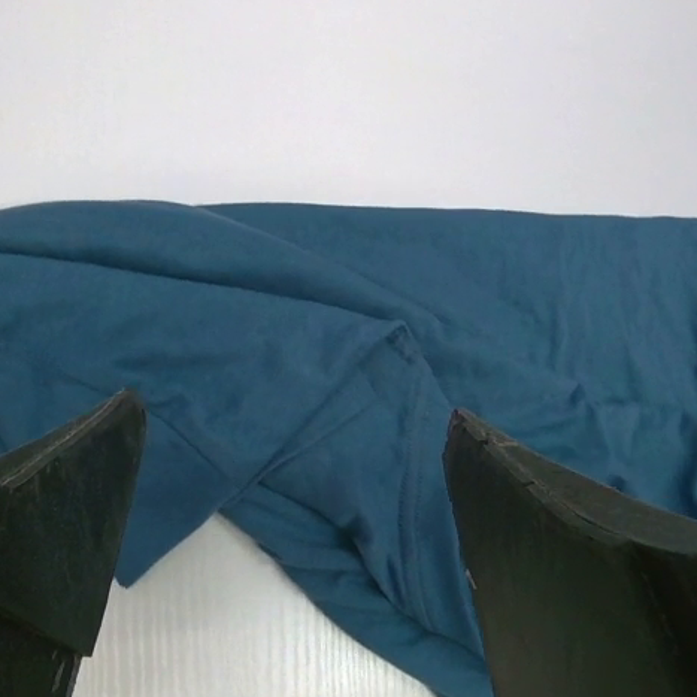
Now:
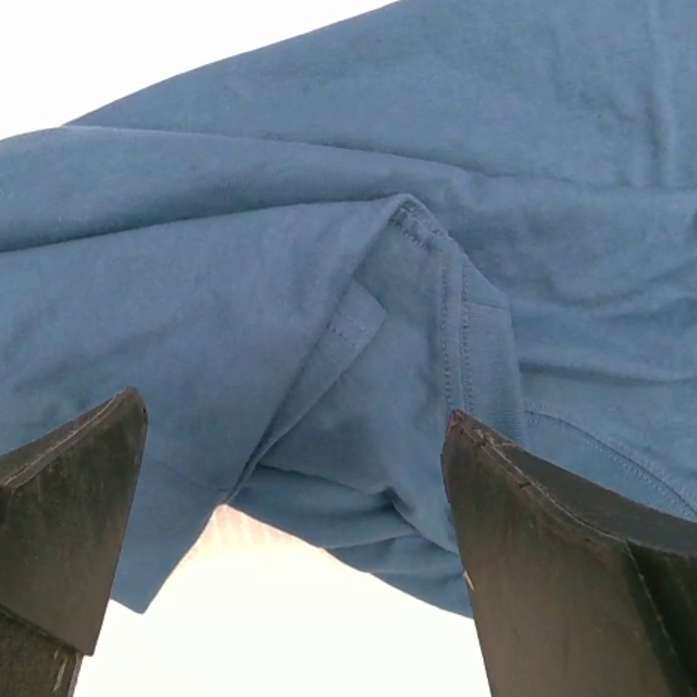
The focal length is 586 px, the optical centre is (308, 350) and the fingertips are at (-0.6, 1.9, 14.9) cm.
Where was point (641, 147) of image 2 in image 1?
[545, 341]
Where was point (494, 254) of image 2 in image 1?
[447, 381]
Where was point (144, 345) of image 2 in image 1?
[210, 363]
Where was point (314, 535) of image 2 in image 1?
[284, 552]
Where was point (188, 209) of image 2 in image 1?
[263, 285]
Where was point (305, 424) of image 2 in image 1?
[307, 454]
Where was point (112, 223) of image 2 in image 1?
[211, 276]
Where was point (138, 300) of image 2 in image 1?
[215, 331]
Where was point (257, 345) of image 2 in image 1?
[290, 387]
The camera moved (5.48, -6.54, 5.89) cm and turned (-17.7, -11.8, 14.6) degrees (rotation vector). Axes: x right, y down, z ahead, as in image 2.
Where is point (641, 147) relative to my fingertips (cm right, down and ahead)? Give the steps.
Same point in image 1: (545, 341)
Lens distortion: small
Without the rotation = (545, 341) rotated by (17.7, 11.8, -14.6) degrees = (688, 50)
Parallax in y = 50 − 147 = -97 px
Pixels from centre = 50 − 350 = -300 px
Depth = (focal length × move down − pixels from centre × move ahead) / parallax = (586 × (-6.54) − (-300) × 5.89) / (-97) = (-3832.44 − (-1767)) / (-97) = -2065.44 / (-97) = 21.3 cm
Right of the camera ≈ 12.3 cm
Down from the camera ≈ -7.5 cm
Offset = (right, down, depth) − fingertips = (12.3, -7.5, 21.3) − (-0.6, 1.9, 14.9) = (12.9, -9.4, 6.4) cm
Between the fingers? no
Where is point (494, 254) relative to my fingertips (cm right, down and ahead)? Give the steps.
Same point in image 1: (447, 381)
Lens distortion: small
Without the rotation = (447, 381) rotated by (17.7, 11.8, -14.6) degrees = (571, 135)
Parallax in y = 135 − 254 = -119 px
Pixels from centre = 135 − 350 = -215 px
Depth = (focal length × move down − pixels from centre × move ahead) / parallax = (586 × (-6.54) − (-215) × 5.89) / (-119) = (-3832.44 − (-1266.35)) / (-119) = -2566.09 / (-119) = 21.6 cm
Right of the camera = (x − centre x) × depth / focal length = (494 − 308) × 21.6 / 586 = 6.9 cm
Down from the camera = (y − centre y) × depth / focal length = (254 − 350) × 21.6 / 586 = -3.5 cm
Offset = (right, down, depth) − fingertips = (6.9, -3.5, 21.6) − (-0.6, 1.9, 14.9) = (7.5, -5.4, 6.7) cm
Between the fingers? no
